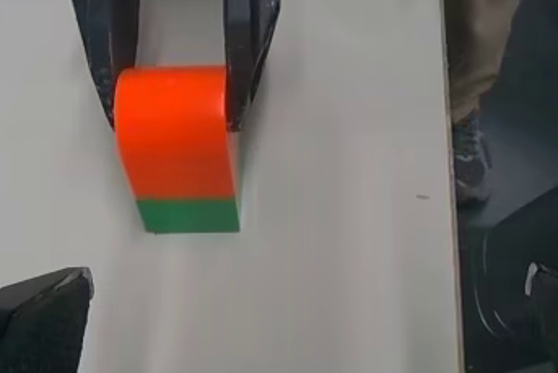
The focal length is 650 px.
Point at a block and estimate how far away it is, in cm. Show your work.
Position in the image: (174, 145)
Edges: (120, 154), (233, 147)
Size in pixels = sqrt((233 - 120)**2 + (154 - 147)**2) = 113 px
Real size ~ 3.2 cm
Depth = focal length * real size / size in pixels = 650 * 3.2 / 113 = 18.4 cm
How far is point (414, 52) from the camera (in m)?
0.247
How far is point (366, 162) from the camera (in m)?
0.220
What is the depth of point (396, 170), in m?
0.217
